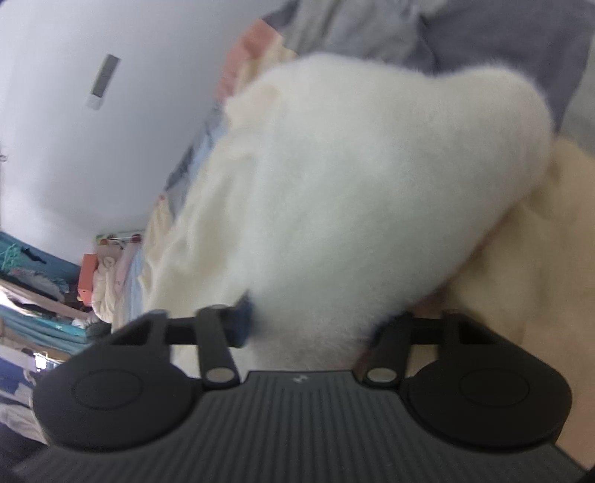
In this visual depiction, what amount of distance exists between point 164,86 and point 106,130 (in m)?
0.434

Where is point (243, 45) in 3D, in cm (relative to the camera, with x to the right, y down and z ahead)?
(-13.1, -41.6, 52.5)

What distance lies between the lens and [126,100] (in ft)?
3.899

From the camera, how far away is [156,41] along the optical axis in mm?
1058

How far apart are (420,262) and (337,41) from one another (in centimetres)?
30.0

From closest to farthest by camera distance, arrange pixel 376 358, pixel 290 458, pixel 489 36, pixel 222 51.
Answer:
pixel 290 458
pixel 376 358
pixel 489 36
pixel 222 51

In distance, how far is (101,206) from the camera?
1496 mm

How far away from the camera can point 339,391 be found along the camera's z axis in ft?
0.167

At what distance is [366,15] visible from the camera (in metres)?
0.244

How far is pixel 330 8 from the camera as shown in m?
0.332

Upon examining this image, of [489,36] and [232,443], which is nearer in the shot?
[232,443]

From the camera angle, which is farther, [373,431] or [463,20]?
[463,20]

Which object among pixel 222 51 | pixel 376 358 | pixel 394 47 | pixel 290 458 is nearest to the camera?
pixel 290 458

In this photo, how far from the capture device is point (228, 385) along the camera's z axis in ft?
0.174

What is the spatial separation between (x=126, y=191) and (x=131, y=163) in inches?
8.05

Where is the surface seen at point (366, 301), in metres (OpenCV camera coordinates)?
(0.024, 0.028, 0.096)

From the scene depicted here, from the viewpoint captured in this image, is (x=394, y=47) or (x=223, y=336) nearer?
(x=223, y=336)

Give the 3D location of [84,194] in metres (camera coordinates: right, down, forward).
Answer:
(-1.420, -0.205, 1.389)

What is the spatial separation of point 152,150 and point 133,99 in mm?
346

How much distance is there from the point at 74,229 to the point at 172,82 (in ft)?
4.131

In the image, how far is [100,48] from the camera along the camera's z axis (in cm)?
92.9

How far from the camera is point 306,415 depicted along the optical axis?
44 millimetres

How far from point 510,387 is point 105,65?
67.49 inches
